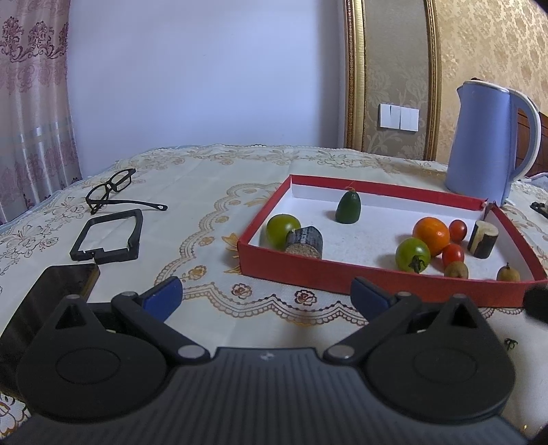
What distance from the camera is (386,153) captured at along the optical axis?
88.7cm

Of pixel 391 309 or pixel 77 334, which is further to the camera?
pixel 391 309

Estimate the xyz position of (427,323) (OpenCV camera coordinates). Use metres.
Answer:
(0.059, 0.039, 0.073)

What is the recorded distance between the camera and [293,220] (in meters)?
0.248

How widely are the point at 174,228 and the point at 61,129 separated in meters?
1.118

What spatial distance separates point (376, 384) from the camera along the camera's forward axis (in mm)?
45

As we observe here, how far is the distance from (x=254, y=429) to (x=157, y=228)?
0.296 meters

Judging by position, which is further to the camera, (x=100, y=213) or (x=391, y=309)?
(x=100, y=213)

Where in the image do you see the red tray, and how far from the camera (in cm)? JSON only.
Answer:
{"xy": [376, 275], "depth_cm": 17.4}

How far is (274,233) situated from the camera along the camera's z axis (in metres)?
0.244

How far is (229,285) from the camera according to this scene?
0.210m

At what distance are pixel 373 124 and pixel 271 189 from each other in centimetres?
65.0

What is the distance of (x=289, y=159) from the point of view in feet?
1.856

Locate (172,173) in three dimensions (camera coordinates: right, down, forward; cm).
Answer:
(-19.9, -9.2, 50.7)

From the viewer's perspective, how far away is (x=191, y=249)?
0.848ft

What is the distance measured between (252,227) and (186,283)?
80mm

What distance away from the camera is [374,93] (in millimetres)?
790

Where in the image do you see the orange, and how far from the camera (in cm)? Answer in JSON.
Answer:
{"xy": [431, 236], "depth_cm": 22.0}

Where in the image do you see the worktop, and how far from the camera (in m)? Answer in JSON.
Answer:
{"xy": [212, 191], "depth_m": 0.406}

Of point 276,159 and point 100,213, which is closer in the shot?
point 100,213
